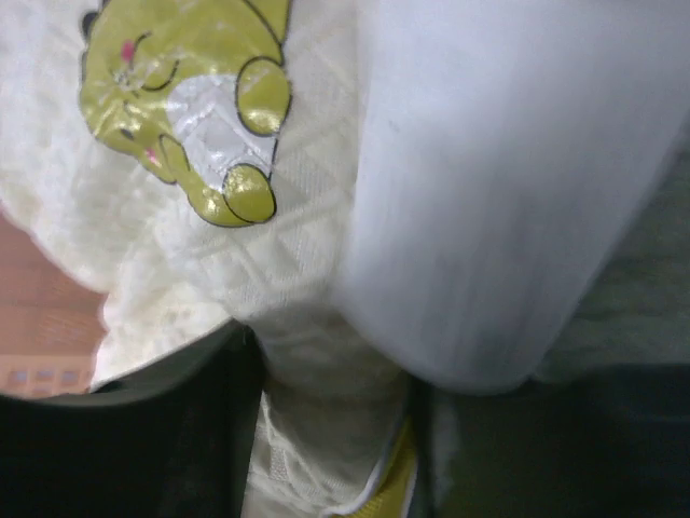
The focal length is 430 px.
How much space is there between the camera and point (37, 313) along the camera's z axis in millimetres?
429

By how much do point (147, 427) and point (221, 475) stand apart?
0.032 m

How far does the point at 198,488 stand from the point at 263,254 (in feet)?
0.147

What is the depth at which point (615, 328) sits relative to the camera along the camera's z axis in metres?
0.114

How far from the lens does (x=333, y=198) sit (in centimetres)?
7.7

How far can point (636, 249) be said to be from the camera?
4.41 inches

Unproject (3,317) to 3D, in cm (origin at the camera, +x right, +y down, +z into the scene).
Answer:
(-34.9, 6.2, 41.9)

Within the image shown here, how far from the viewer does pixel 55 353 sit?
1.305ft

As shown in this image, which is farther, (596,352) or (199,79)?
(596,352)

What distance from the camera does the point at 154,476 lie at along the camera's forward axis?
6.3cm

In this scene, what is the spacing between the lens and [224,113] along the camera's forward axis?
7.8 cm

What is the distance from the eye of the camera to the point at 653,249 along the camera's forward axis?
10.9cm

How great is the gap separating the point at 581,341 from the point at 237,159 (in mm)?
106

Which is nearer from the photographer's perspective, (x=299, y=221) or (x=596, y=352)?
(x=299, y=221)

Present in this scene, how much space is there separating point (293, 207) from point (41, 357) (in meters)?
0.433

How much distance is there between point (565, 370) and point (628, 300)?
27 millimetres

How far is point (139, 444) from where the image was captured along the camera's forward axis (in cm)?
5.9

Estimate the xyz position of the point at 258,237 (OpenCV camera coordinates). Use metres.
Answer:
(-0.019, -0.004, 0.085)

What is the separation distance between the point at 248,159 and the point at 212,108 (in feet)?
0.037

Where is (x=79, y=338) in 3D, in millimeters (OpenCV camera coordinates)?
(-273, 82, 418)
